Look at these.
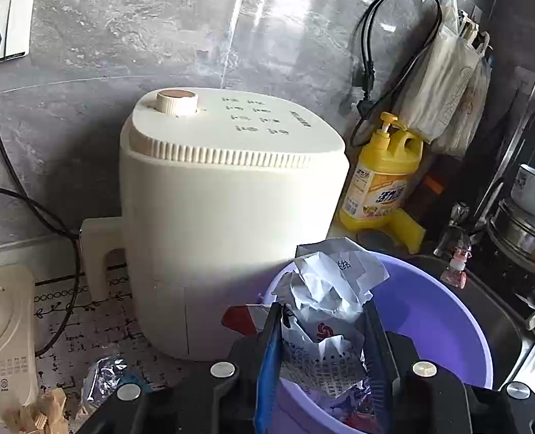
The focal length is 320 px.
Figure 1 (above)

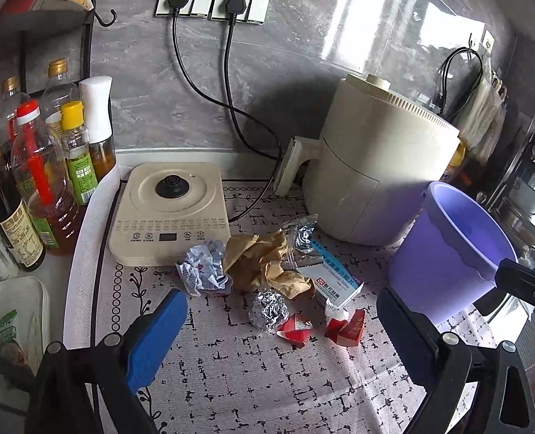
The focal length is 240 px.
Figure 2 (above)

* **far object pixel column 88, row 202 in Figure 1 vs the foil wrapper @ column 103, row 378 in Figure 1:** pixel column 88, row 202 in Figure 1
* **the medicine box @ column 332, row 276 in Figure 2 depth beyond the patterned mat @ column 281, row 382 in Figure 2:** 0.09 metres
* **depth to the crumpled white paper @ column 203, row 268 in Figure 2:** 0.24 metres
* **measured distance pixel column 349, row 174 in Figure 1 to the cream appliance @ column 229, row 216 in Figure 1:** 0.44 metres
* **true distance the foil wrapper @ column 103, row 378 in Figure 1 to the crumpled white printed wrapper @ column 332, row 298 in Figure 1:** 0.27 metres
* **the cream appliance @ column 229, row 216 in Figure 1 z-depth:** 0.23 metres
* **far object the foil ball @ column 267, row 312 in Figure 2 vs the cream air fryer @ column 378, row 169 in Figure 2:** the cream air fryer
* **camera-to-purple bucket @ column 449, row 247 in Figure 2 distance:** 0.22 metres
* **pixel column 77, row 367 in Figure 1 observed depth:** 0.29 metres
